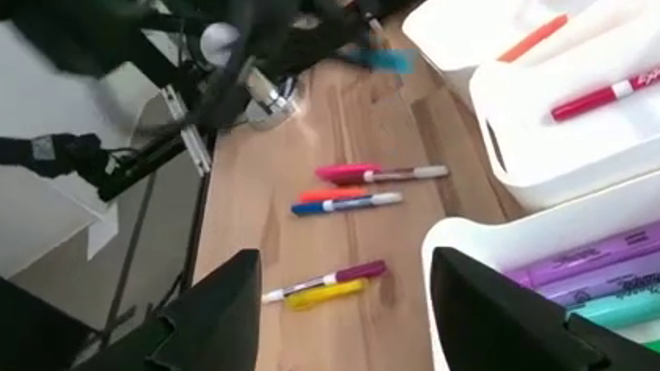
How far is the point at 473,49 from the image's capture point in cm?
53.9

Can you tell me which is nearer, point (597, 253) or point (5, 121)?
point (597, 253)

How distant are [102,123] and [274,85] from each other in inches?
100.50

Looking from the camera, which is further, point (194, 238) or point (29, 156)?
point (29, 156)

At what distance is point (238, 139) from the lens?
2.489 feet

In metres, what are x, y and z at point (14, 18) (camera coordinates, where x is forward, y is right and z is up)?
(0.234, -0.151, 0.080)

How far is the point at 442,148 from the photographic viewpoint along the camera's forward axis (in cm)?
49.6

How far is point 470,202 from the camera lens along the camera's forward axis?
0.436 meters

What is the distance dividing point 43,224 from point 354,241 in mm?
3001

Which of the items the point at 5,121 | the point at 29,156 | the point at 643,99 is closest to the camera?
the point at 643,99

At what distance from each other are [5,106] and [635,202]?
3.034m

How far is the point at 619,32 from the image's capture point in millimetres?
379

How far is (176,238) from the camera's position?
7.657 ft

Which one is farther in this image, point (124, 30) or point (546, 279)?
point (546, 279)

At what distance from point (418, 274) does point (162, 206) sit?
94.07 inches

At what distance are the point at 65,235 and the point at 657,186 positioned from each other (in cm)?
329.2

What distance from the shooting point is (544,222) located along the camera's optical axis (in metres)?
0.325

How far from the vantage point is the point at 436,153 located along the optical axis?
1.632 feet

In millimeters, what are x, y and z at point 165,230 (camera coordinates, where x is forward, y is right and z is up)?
(2437, -800, -216)

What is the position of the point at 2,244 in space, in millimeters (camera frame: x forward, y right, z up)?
(2922, -1955, -350)

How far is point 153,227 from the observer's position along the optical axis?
253.7cm

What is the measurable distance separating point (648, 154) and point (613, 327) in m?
0.102

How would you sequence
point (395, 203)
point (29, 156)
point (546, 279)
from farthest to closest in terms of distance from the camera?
point (29, 156), point (395, 203), point (546, 279)
